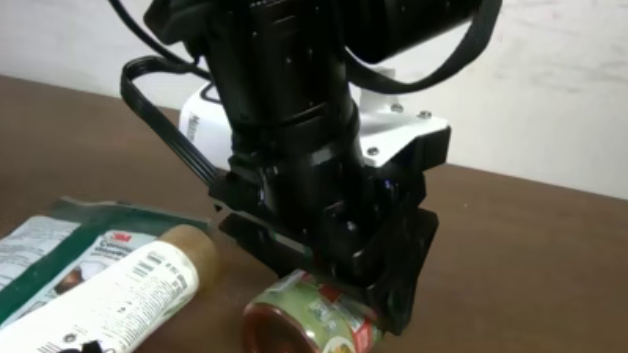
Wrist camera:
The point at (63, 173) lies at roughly 528 mm from the camera.
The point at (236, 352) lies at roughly 326 mm from the camera.
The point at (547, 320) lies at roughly 370 mm from the camera.
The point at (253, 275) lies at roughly 399 mm from the camera.
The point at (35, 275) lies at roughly 356 mm from the camera.
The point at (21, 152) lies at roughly 561 mm from the camera.
